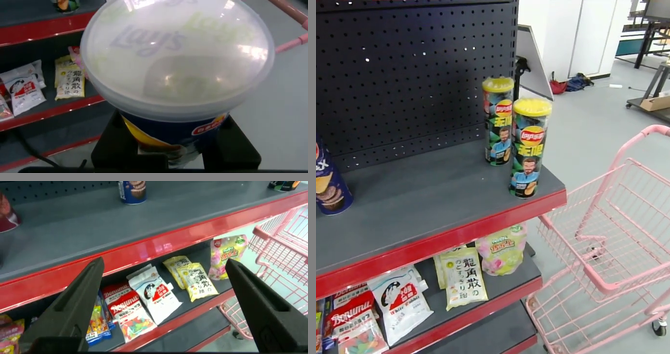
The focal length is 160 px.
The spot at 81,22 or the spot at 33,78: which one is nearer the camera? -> spot at 81,22
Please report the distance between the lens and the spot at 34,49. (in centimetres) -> 77.6
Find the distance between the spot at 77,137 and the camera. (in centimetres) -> 106.3
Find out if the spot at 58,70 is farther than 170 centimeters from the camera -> No
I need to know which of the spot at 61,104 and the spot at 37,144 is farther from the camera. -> spot at 37,144
